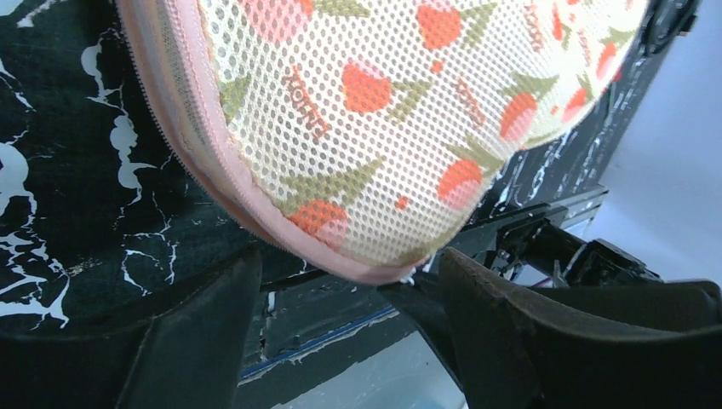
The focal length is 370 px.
(1) how much further does the gripper need to advance to be level with the bag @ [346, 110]
Answer in cm. Reply in plain English.
Solution: The fingertips would draw even with the bag after a forward move of 2 centimeters.
